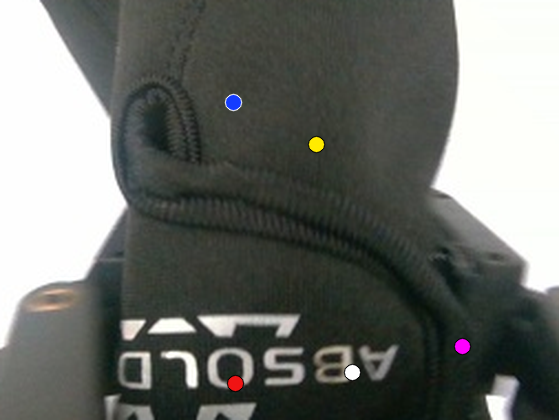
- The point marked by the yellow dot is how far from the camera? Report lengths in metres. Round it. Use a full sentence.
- The camera depth at the point marked by the yellow dot is 0.08 meters.
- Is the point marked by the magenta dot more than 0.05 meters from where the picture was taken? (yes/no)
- Yes.
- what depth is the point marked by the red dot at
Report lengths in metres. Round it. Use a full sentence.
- The distance from the camera to the point marked by the red dot comes out to 0.07 meters.
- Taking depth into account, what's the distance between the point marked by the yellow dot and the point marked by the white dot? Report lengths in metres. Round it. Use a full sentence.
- The 3D distance between the point marked by the yellow dot and the point marked by the white dot comes to 0.04 meters.
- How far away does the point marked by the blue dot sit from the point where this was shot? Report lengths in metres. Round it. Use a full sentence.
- The distance between the lens and the point marked by the blue dot is 0.08 meters.
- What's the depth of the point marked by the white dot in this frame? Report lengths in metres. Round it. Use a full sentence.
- In camera coordinates, the point marked by the white dot has a depth of 0.07 meters.
